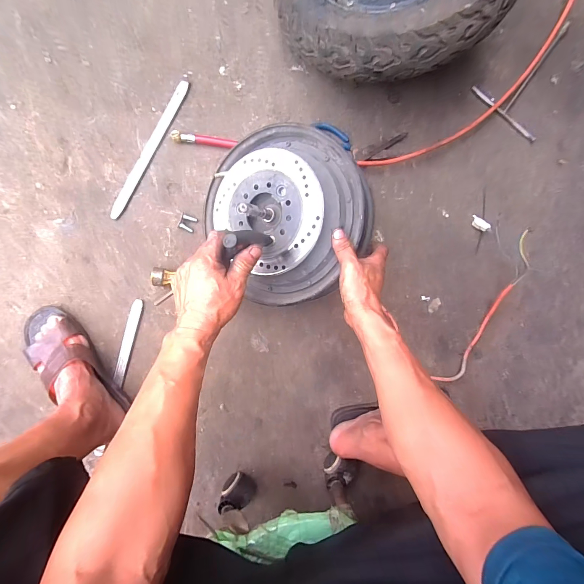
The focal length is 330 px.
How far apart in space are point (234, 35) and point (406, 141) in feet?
1.277

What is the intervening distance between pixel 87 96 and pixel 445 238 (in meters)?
0.732

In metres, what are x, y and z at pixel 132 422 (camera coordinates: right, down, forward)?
(-0.145, 0.118, 0.294)

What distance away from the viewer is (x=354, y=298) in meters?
0.415

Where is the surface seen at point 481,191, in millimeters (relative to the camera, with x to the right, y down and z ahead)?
(396, -209, 684)

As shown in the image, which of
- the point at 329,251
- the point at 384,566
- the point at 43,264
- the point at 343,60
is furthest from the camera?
the point at 43,264

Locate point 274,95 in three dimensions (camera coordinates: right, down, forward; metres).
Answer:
(-0.033, -0.380, 0.629)

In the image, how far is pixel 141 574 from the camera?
22.9 centimetres

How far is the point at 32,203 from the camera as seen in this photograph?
0.568m

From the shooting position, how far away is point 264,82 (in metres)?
0.628

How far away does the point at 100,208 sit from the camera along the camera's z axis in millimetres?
578

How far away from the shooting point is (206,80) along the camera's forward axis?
61.3 centimetres

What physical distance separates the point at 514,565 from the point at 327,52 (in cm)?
64.4

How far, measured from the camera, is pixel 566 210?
2.195ft

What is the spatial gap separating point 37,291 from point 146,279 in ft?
0.606

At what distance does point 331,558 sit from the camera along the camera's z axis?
13.25 inches

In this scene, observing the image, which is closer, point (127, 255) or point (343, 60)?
point (343, 60)

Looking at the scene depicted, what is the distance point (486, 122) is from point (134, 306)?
780 mm

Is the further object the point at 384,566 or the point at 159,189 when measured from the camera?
the point at 159,189

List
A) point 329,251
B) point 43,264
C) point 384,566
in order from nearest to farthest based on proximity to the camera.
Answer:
point 384,566
point 329,251
point 43,264

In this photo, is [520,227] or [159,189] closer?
[159,189]

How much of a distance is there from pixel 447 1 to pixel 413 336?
533 millimetres

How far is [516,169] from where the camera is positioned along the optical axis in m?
0.691
